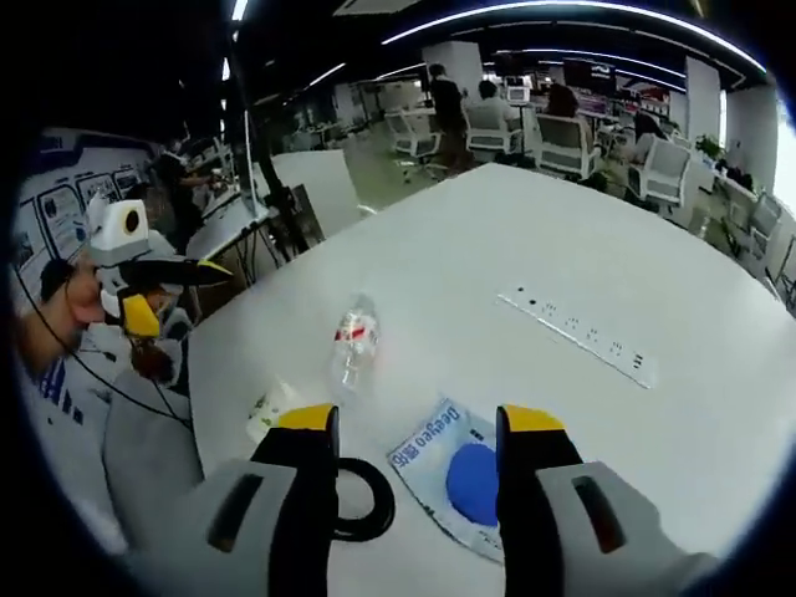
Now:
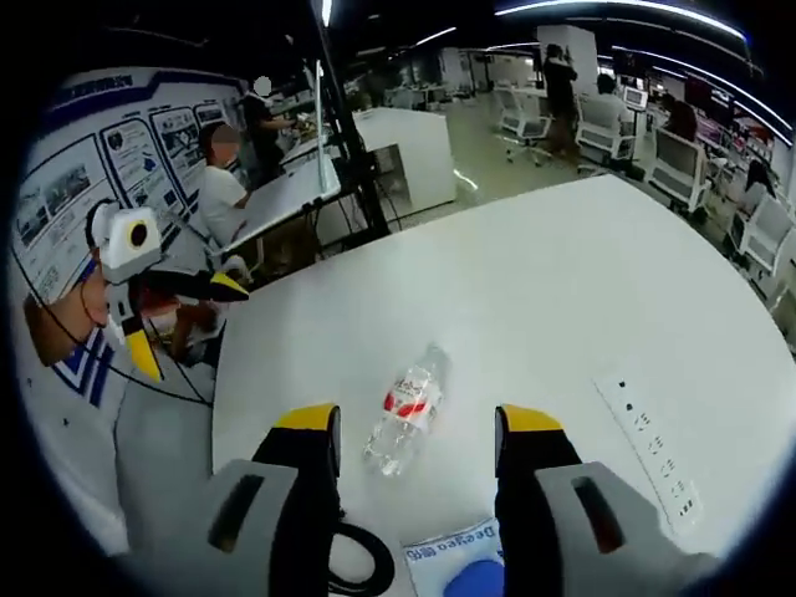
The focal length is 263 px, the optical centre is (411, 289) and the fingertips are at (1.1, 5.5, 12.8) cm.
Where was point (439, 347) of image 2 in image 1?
[367, 295]
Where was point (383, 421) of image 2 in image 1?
[335, 349]
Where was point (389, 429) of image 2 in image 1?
[341, 353]
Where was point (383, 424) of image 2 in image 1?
[336, 352]
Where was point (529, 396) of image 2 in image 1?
[452, 323]
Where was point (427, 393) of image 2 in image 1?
[363, 321]
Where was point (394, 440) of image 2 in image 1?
[347, 359]
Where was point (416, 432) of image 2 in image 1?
[363, 349]
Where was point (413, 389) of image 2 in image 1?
[352, 321]
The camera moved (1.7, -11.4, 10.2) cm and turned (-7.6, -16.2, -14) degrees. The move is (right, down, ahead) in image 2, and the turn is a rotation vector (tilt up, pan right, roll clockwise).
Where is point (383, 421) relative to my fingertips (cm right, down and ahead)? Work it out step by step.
Match in image 1: (335, 349)
Lens distortion: too large to triangulate
Depth by eye ~ 24.1 cm
Right of the camera ~ -2.9 cm
Down from the camera ~ 13.3 cm
Offset = (right, down, depth) - fingertips = (-2.9, 13.3, 24.1) - (1.1, 5.5, 12.8) = (-4.0, 7.8, 11.3) cm
Would the fingertips close on that exact spot? no
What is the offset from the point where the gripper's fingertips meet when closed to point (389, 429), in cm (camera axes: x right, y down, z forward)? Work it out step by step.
Match in image 1: (341, 353)
Lens distortion: too large to triangulate
Depth by eye ~ 23.3 cm
Right of the camera ~ -2.2 cm
Down from the camera ~ 13.9 cm
Offset = (right, down, depth) - fingertips = (-2.2, 13.9, 23.3) - (1.1, 5.5, 12.8) = (-3.3, 8.4, 10.5) cm
Would the fingertips close on that exact spot? no
